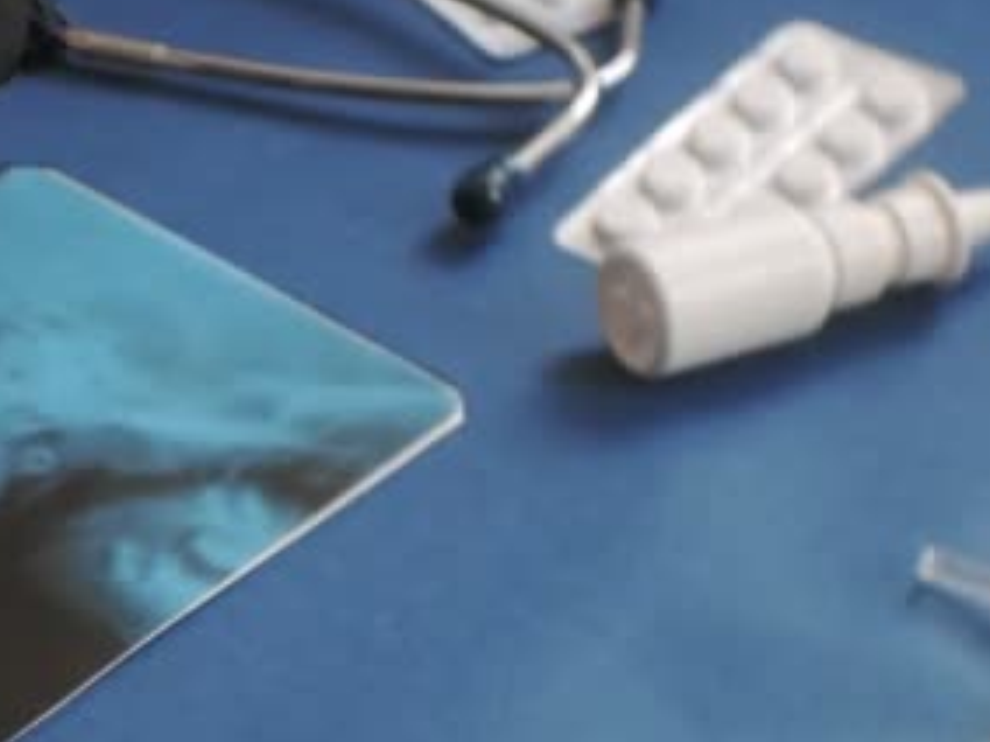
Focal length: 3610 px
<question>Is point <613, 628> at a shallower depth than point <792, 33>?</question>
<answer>yes</answer>
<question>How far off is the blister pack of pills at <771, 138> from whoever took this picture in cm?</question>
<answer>It's about 81.2 centimetres away.</answer>
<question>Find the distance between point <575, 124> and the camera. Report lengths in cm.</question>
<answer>Somewhere near 81.6 centimetres.</answer>
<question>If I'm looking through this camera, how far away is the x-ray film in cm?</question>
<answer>74.9 centimetres from the camera.</answer>
